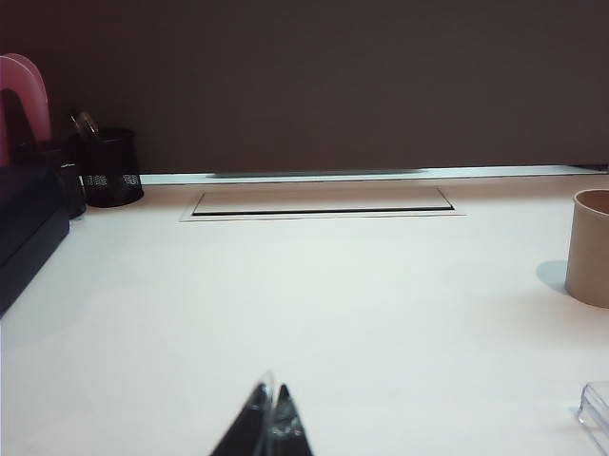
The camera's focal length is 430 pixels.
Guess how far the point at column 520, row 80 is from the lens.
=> It's roughly 25.4 in from the lens.
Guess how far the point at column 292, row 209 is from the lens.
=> It's roughly 24.3 in from the lens.
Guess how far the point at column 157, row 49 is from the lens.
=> It's roughly 24.3 in from the lens.
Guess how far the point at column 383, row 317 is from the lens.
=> It's roughly 15.3 in from the lens.
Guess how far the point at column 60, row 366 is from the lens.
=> It's roughly 13.5 in from the lens.
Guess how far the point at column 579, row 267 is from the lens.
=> It's roughly 15.6 in from the lens.
